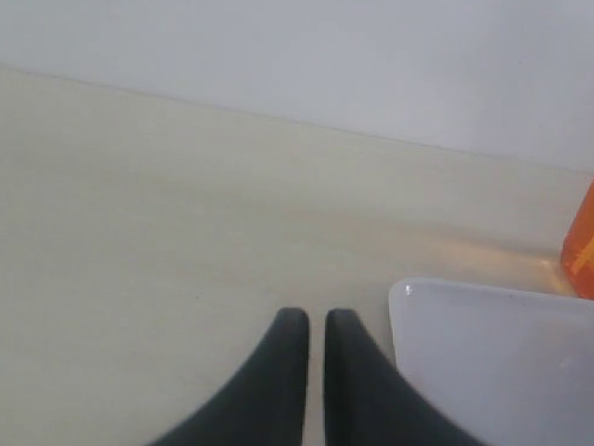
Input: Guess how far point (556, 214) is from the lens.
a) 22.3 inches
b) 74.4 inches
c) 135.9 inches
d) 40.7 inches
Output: a)
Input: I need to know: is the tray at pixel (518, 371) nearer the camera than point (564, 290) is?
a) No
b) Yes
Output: b)
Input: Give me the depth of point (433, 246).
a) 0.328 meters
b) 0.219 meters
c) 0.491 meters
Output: c)
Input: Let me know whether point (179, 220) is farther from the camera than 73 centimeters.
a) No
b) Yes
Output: a)
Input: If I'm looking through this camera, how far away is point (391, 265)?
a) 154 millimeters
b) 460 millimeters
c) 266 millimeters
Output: b)
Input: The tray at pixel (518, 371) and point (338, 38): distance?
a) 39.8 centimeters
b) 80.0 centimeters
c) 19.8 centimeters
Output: a)
